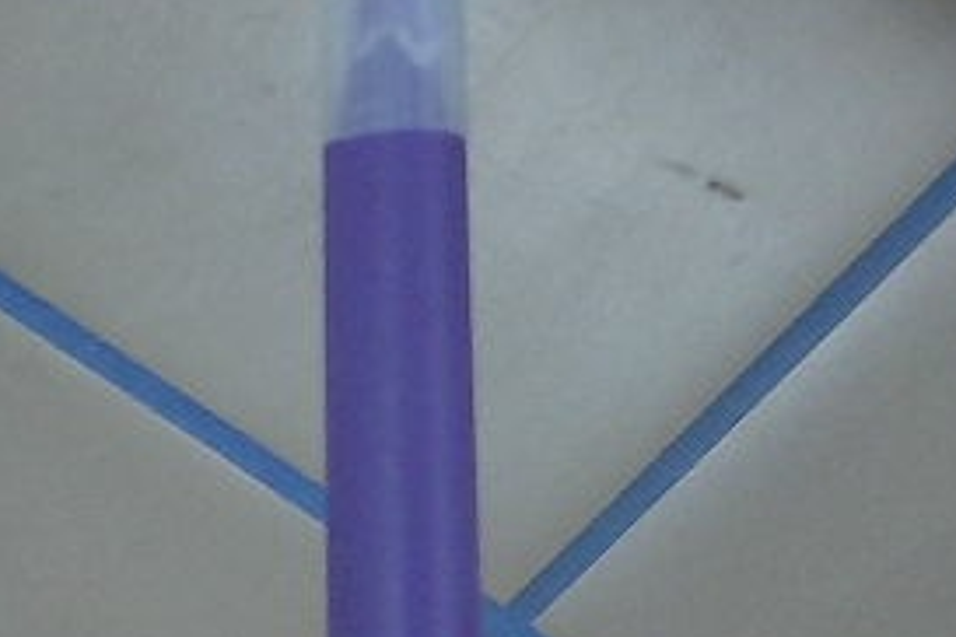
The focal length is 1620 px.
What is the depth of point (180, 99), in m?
0.408
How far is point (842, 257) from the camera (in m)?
0.419
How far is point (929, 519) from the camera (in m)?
0.451
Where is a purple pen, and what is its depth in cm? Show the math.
Position in the image: (400, 358)
Edges: (328, 438), (472, 434)
Span in pixels = sqrt((472 - 328)^2 + (438 - 434)^2) = 144 px
Actual span: about 1.5 cm
Depth = focal length * actual span / span in pixels = 1620 * 1.5 / 144 = 16.9 cm
